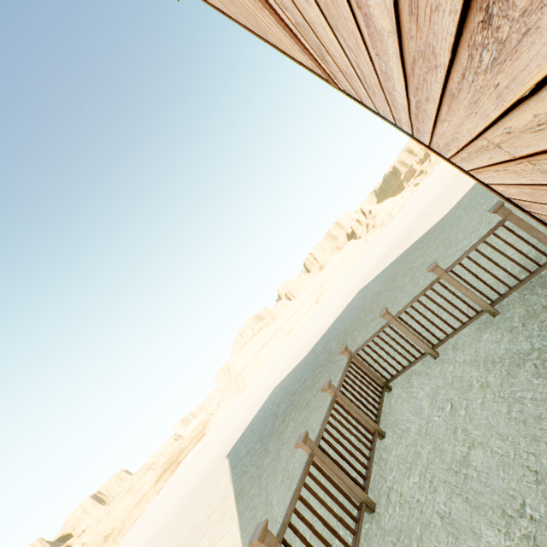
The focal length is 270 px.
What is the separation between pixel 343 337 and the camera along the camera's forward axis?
12266 millimetres

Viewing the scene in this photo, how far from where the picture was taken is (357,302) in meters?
16.6

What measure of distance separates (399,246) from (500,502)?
19.7m

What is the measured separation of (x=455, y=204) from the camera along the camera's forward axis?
12586 millimetres

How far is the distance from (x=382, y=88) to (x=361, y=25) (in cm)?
107

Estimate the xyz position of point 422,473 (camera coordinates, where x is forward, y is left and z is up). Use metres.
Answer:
(2.75, -1.50, -2.01)

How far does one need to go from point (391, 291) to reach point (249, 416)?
1721 centimetres

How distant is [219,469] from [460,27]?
1831cm

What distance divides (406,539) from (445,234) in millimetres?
9734

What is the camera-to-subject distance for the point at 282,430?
912cm

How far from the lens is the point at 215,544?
642 centimetres

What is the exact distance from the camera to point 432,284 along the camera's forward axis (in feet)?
12.7

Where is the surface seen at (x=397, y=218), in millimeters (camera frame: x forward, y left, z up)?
(77312, -34911, 15583)

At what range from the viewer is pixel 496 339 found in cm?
329

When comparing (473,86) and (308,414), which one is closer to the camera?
(473,86)

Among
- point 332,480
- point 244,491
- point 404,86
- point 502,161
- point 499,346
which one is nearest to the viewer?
point 404,86

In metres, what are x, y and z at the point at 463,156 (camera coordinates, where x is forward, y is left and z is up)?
(2.68, -1.86, 1.14)

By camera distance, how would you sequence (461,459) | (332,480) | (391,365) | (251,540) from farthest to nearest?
(391,365)
(332,480)
(461,459)
(251,540)

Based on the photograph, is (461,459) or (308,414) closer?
(461,459)

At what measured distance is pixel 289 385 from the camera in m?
15.5

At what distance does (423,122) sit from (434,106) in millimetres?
757

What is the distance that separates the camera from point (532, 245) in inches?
129

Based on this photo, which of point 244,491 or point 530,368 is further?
point 244,491
